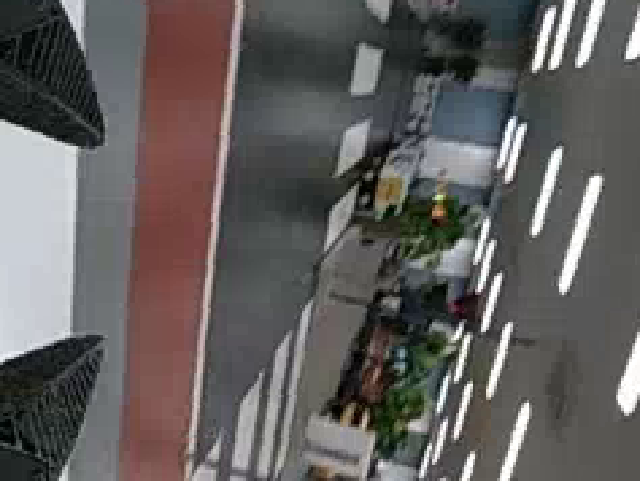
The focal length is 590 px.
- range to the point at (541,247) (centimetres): 811
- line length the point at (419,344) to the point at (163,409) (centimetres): 1180
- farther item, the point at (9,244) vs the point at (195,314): point at (195,314)
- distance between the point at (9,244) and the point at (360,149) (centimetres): 807
